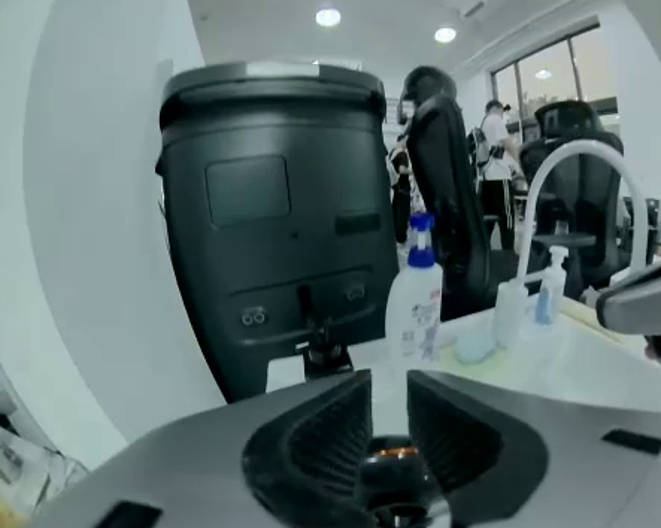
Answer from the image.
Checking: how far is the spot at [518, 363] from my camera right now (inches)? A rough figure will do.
About 12 in
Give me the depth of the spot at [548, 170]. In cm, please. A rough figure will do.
About 22 cm
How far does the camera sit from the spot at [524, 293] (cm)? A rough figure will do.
About 31 cm
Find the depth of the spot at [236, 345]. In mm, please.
About 510 mm
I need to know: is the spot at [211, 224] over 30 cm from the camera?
Yes
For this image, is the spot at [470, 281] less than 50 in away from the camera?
Yes
